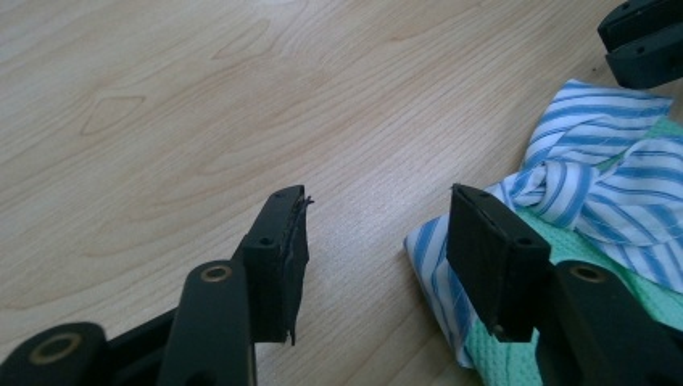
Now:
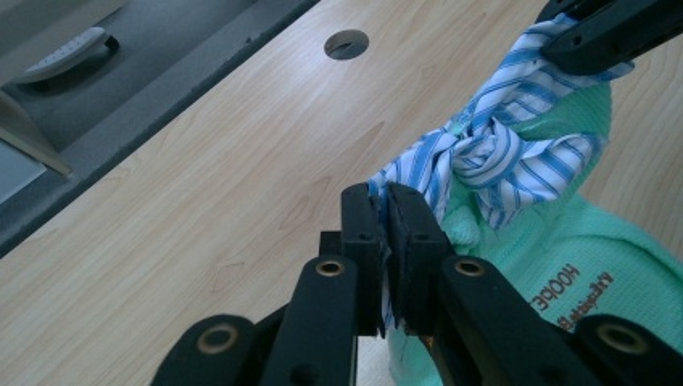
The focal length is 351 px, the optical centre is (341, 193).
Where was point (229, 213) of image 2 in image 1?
[133, 21]
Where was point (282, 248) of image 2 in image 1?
[215, 86]
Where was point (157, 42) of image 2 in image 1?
out of view
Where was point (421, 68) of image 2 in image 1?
out of view
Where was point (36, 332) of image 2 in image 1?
out of view
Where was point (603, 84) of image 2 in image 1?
moved
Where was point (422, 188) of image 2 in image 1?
moved
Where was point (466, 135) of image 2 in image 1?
moved
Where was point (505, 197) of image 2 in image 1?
moved
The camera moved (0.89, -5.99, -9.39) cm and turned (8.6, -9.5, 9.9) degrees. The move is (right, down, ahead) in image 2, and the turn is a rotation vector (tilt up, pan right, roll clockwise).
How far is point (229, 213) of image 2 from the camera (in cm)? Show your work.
In image 1: (133, 21)
Lens distortion: small
Without the rotation = (133, 21) rotated by (-8.6, 9.5, -9.9) degrees = (195, 121)
Disparity in y = 121 - 213 = -92 px
Pixels from centre = 121 - 193 = -72 px
Depth = (focal length × move down - pixels from centre × move ahead) / disparity = (351 × (-5.99) - (-72) × (-9.39)) / (-92) = (-2102.49 - 676.08) / (-92) = -2778.57 / (-92) = 30.2 cm
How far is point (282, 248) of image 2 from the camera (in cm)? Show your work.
In image 1: (215, 86)
Lens distortion: small
Without the rotation = (215, 86) rotated by (-8.6, 9.5, -9.9) degrees = (269, 161)
Disparity in y = 161 - 248 = -87 px
Pixels from centre = 161 - 193 = -32 px
Depth = (focal length × move down - pixels from centre × move ahead) / disparity = (351 × (-5.99) - (-32) × (-9.39)) / (-87) = (-2102.49 - 300.48) / (-87) = -2402.97 / (-87) = 27.6 cm
